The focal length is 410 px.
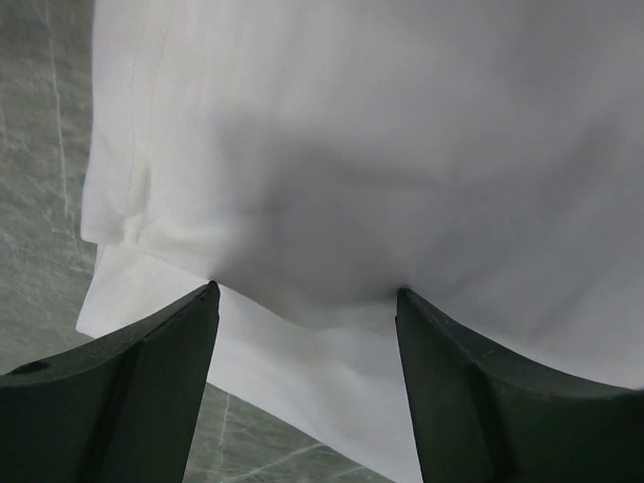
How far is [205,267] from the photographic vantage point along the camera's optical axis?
0.534 ft

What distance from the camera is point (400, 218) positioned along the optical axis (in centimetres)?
13.5

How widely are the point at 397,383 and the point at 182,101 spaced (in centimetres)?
14.4

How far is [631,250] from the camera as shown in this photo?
124 mm

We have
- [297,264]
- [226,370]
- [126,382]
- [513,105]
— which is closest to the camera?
[126,382]

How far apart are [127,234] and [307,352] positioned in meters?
0.091

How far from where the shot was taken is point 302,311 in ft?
0.551

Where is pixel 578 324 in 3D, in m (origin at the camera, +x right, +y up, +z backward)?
(0.091, -0.030, -0.145)

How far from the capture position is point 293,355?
188 millimetres

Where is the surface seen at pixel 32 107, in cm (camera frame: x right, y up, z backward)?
(-10.0, 4.6, -14.1)

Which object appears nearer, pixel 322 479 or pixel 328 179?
pixel 328 179

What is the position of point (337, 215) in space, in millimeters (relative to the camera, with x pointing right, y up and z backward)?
(5, 9, -140)

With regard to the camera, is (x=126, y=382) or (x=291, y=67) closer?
(x=126, y=382)

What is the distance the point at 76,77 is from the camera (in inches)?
5.17

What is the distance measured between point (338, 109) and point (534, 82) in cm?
5.2

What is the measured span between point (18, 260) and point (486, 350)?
0.207 meters

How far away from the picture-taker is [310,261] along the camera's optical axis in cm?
15.3

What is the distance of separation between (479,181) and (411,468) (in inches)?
6.80

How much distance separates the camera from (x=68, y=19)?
0.121 metres

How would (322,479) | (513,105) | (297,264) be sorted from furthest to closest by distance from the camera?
(322,479) > (297,264) > (513,105)

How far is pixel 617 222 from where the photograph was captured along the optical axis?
12.1 cm

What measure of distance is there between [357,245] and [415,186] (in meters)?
0.030

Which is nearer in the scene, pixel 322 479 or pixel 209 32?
pixel 209 32
